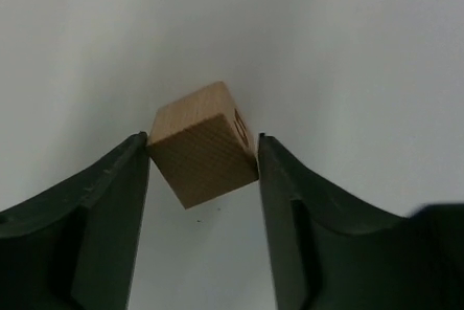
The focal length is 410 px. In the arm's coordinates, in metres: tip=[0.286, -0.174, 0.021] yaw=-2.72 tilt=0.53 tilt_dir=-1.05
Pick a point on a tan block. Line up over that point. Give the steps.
Tan block: pixel (201, 146)
Going straight down, the gripper lands at: (201, 145)
Error right in the picture ≈ 0.001 m
Error up in the picture ≈ 0.006 m
Picture right, in the arm's axes = (cos(yaw), sin(yaw)) = (cos(-2.72), sin(-2.72)) = (-0.912, -0.409)
Picture up, in the arm's axes = (-sin(yaw), cos(yaw)) = (0.409, -0.912)
Move = error right × picture right + error up × picture up = 0.001 × (-0.912, -0.409) + 0.006 × (0.409, -0.912) = (0.002, -0.006) m
Goal = tip + move = (0.286, -0.174) + (0.002, -0.006) = (0.288, -0.180) m
Distance to move = √(0.002² + (-0.006)²) = 0.006 m
Already lined up (within 0.02 m)? 0.006 < 0.02, so yes
